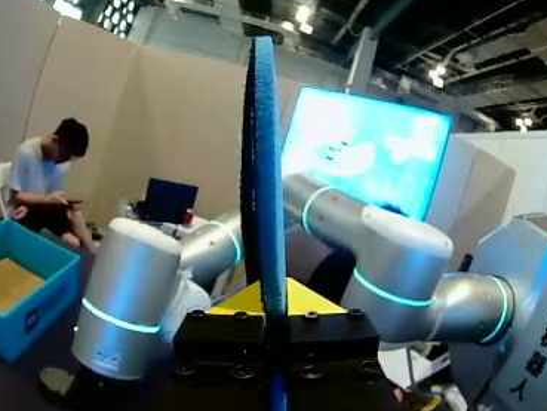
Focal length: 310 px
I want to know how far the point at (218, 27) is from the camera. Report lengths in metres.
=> 6.96 meters
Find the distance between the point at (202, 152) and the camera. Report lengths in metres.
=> 2.46 meters
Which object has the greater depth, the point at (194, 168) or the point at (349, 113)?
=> the point at (194, 168)
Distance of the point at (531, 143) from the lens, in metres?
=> 2.30 meters
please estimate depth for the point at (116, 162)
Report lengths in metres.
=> 2.59 meters
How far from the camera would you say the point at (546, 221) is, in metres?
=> 0.40 meters
